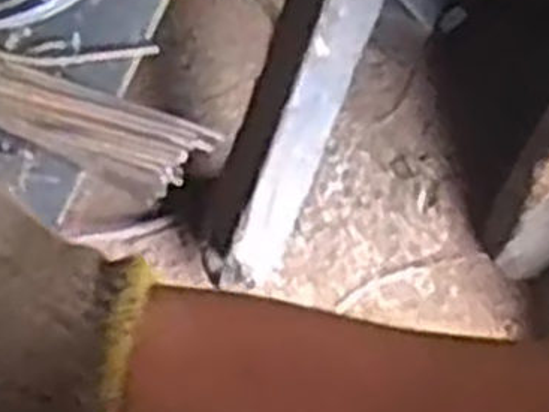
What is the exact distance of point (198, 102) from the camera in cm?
135.2

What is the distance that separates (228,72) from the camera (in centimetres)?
134.9

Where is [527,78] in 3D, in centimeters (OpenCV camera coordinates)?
(29.5, -14.9, 139.1)

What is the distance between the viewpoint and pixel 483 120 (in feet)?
4.859

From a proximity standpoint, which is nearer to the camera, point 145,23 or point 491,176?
point 145,23

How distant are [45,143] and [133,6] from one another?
0.460ft

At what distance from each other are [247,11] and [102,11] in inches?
16.48

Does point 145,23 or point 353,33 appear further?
point 353,33

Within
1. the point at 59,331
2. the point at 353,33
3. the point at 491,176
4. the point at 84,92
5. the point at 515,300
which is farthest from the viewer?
the point at 491,176

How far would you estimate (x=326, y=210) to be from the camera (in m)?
1.340

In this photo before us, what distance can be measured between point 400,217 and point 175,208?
0.253 meters

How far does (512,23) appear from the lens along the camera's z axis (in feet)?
4.463

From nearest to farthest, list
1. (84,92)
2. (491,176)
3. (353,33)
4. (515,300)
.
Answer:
(84,92), (353,33), (515,300), (491,176)

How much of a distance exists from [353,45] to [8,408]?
36.10 inches

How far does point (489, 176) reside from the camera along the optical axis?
1.511 meters

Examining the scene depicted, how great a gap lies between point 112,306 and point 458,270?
104.8cm

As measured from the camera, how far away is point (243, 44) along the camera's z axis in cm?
135.4

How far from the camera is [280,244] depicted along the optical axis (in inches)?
50.18

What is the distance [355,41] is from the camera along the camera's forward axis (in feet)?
3.885

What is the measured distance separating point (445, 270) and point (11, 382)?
1056mm

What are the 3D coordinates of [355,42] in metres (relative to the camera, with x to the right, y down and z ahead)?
(0.081, -0.163, 1.189)

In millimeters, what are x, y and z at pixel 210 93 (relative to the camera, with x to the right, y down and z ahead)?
(-73, -128, 1351)

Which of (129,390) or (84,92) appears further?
(84,92)
